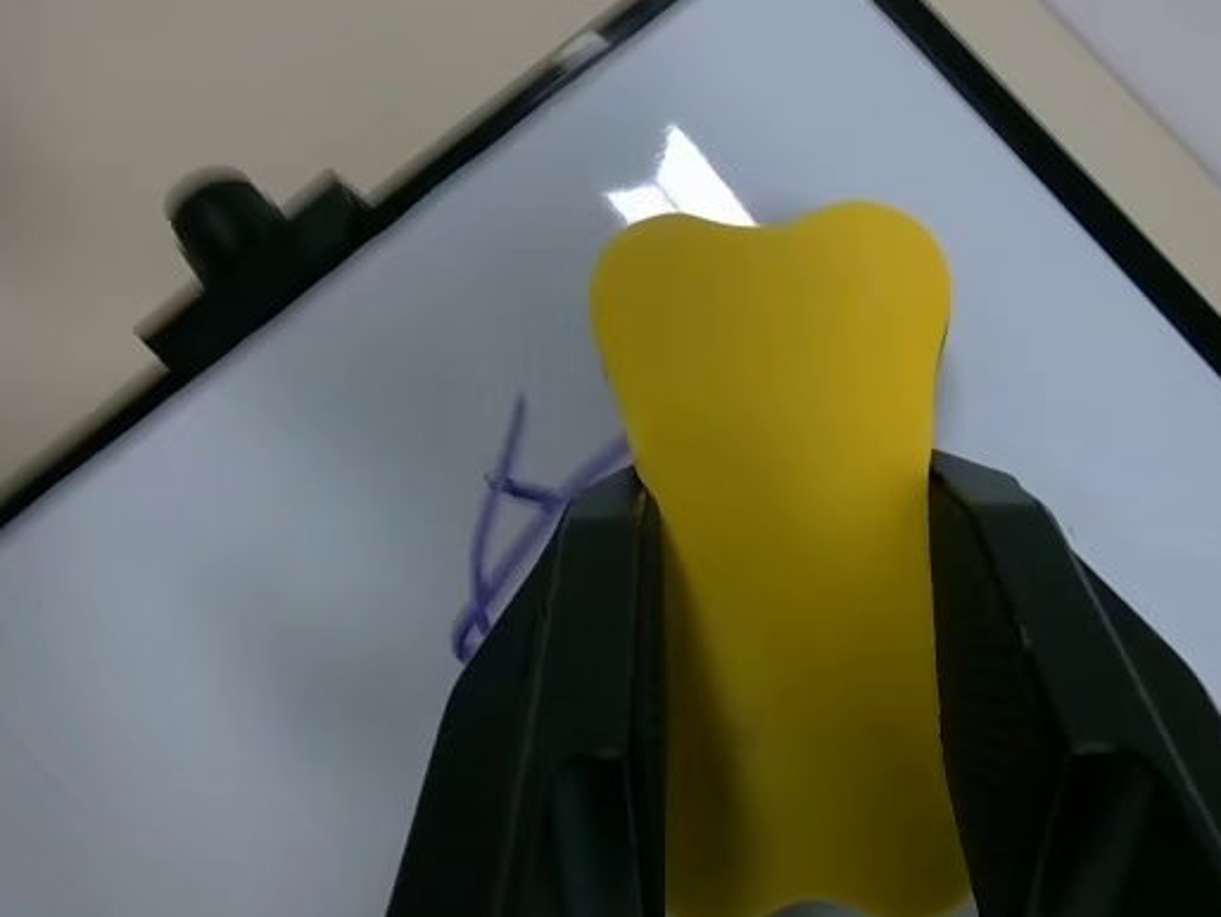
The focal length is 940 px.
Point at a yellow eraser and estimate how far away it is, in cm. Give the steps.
Pixel: (773, 554)
Endpoints: (768, 227), (792, 903)
Apparent size = sqrt((792 - 768)^2 + (903 - 227)^2) = 676 px
Physical size: about 6.6 cm
Distance = focal length * physical size / apparent size = 940 * 6.6 / 676 = 9.2 cm
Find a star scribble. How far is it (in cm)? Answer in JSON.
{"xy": [511, 528], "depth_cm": 11.9}
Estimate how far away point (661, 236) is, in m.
0.093
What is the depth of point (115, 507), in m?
0.124
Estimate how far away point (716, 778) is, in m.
0.090
